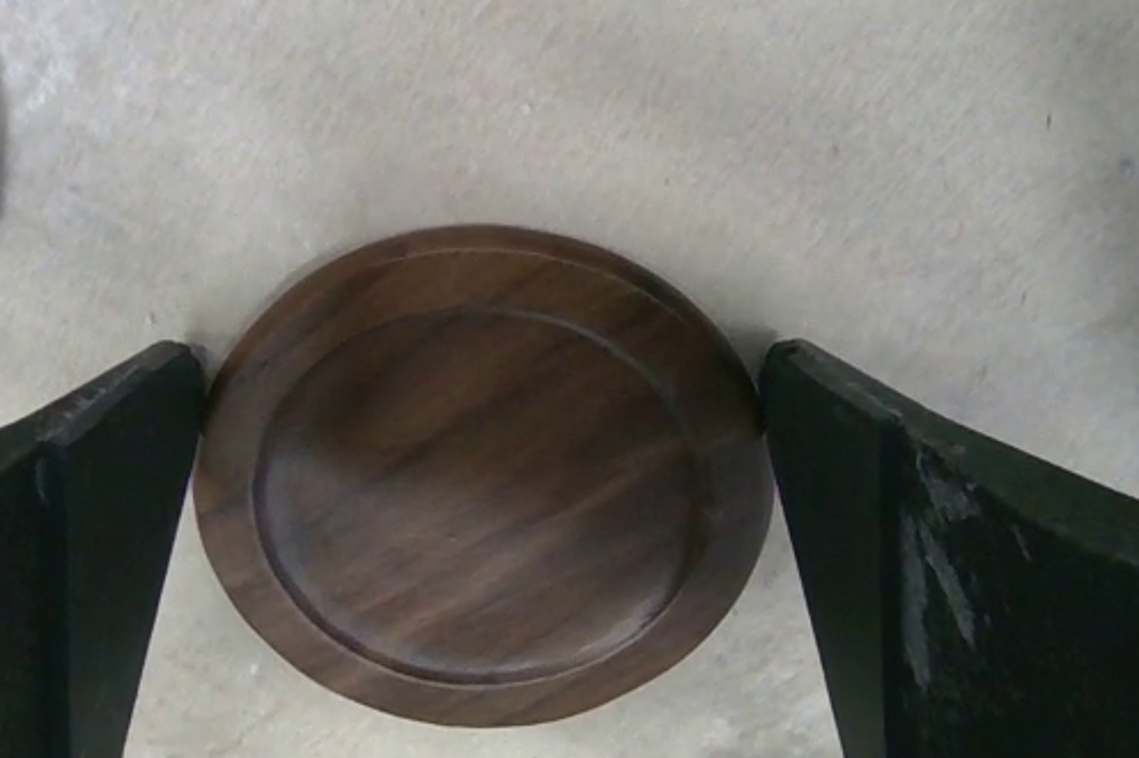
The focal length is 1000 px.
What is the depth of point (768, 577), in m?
0.167
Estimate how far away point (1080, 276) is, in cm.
14.7
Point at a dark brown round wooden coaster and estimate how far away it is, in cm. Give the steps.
Pixel: (483, 469)
Edges: (207, 422), (763, 533)
Size in the image = sqrt((763 - 207)**2 + (533 - 422)**2) = 567 px
Real size ~ 8.7 cm
Depth = focal length * real size / size in the image = 1000 * 8.7 / 567 = 15.3 cm
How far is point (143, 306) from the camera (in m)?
0.150
